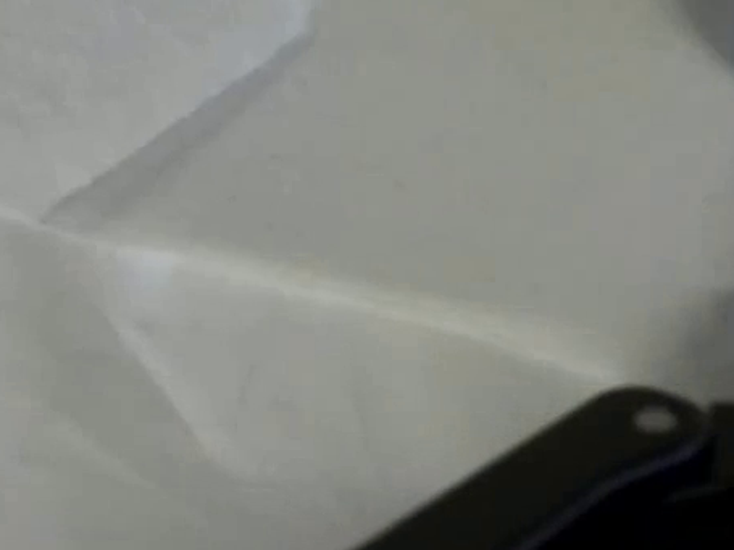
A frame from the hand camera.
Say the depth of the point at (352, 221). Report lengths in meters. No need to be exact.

0.18 m

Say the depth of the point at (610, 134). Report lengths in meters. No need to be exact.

0.17 m

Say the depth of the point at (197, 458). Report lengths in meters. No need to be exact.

0.19 m

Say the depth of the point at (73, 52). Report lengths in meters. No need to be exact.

0.19 m

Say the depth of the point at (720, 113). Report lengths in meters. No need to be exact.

0.17 m

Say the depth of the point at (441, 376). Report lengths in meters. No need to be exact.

0.18 m

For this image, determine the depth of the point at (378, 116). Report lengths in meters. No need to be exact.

0.18 m

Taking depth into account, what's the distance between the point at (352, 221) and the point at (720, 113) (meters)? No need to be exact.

0.06 m

